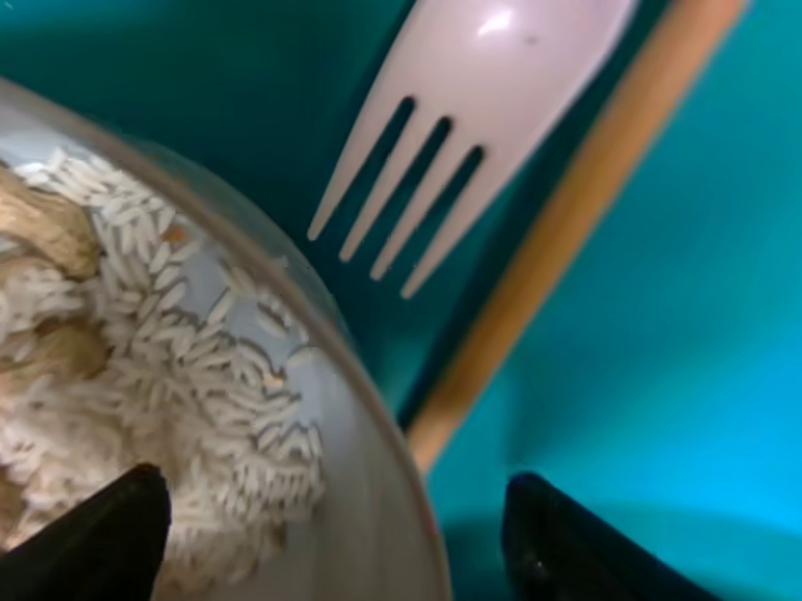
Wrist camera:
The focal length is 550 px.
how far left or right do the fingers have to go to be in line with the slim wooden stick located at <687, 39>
0.045 metres to the right.

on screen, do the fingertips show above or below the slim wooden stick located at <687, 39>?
Below.

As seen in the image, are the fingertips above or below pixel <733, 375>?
Below.

